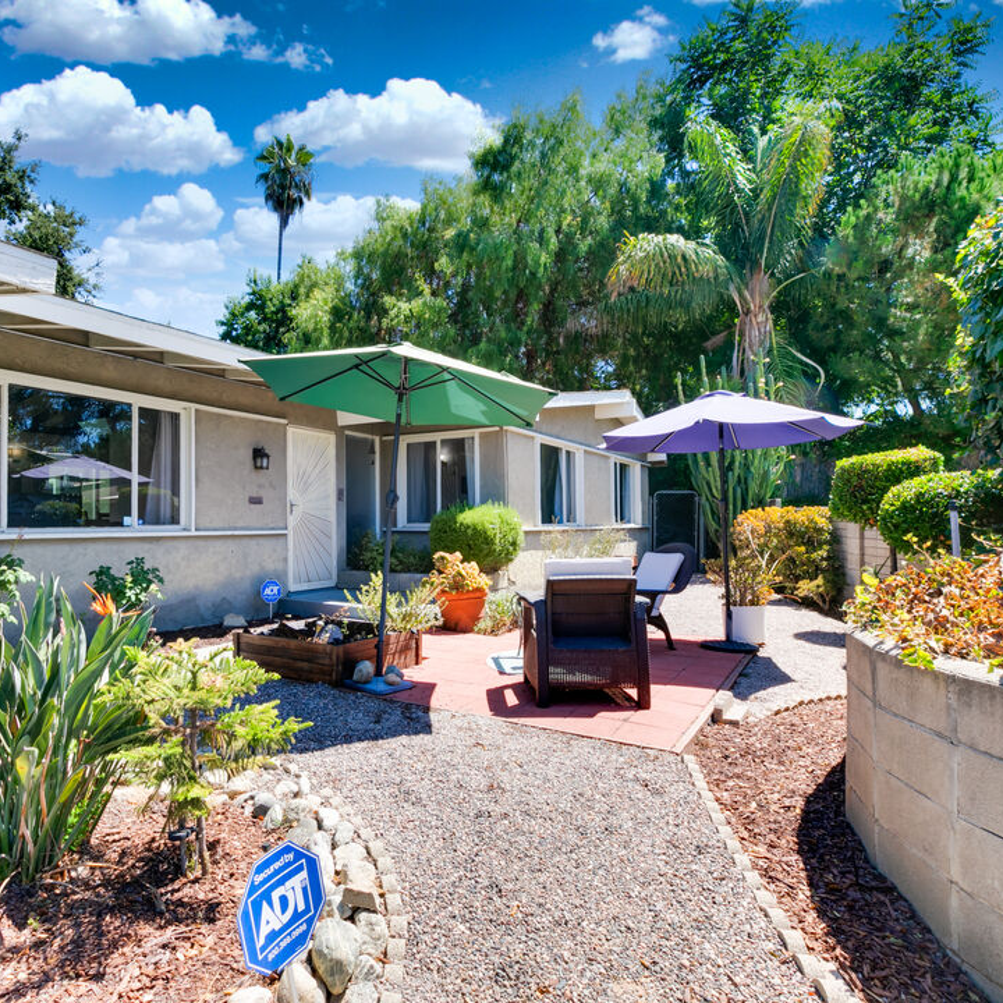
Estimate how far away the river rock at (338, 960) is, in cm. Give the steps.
Edges: (344, 920), (331, 994)
Physical size ≈ 21.6 cm
Size in the image = √((344 − 331)² + (994 − 920)²) = 75 px
Focal length ≈ 700 px
Distance from the camera = focal length × physical size / size in the image = 700 × 21.6 / 75 = 201.6 cm
